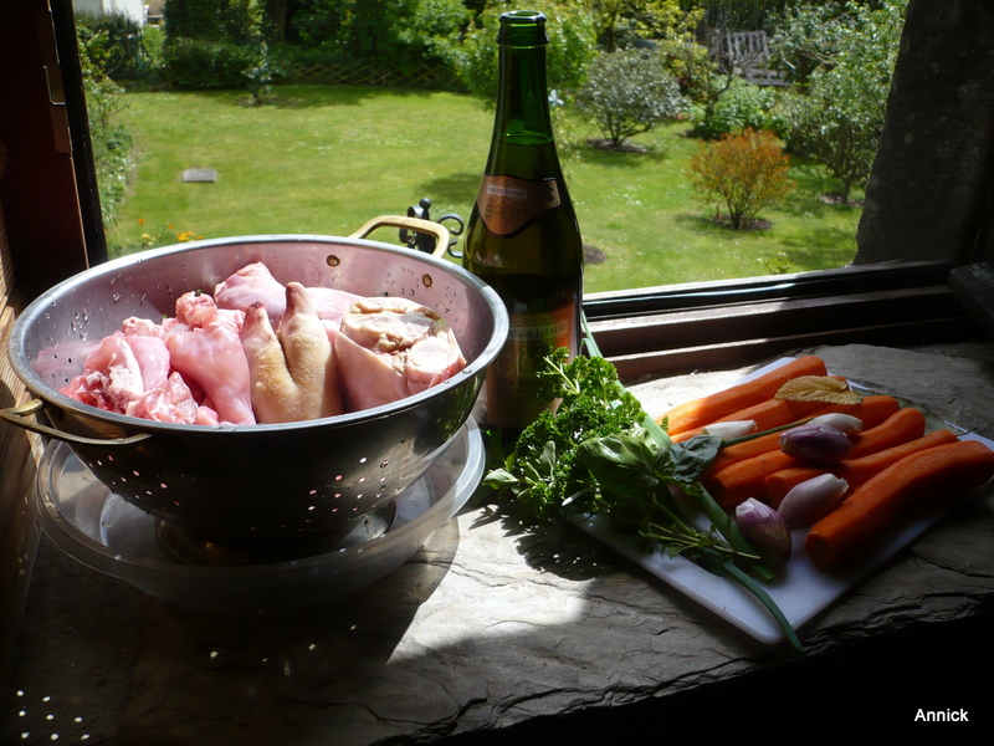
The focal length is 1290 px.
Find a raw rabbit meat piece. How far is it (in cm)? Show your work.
Pixel: (276, 296)
Opposite edges: (216, 286), (348, 308)
Span in the image = √((348 − 216)² + (308 − 286)²) = 134 px
Real span ≈ 8.1 cm
Depth = focal length × real span / span in the image = 1290 × 8.1 / 134 = 78.0 cm
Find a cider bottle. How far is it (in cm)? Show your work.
Pixel: (523, 228)
Opposite edges: (523, 11), (523, 425)
Span in the image = 425 − 11 = 414 px
Real span ≈ 28.1 cm
Depth = focal length × real span / span in the image = 1290 × 28.1 / 414 = 87.6 cm
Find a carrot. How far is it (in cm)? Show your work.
Pixel: (862, 440)
Opposite edges: (711, 465), (920, 413)
Span in the image = √((920 − 711)² + (465 − 413)²) = 215 px
Real span ≈ 14.7 cm
Depth = focal length × real span / span in the image = 1290 × 14.7 / 215 = 88.2 cm
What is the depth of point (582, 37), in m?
0.987
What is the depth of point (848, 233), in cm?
111.4
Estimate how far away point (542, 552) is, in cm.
82.9
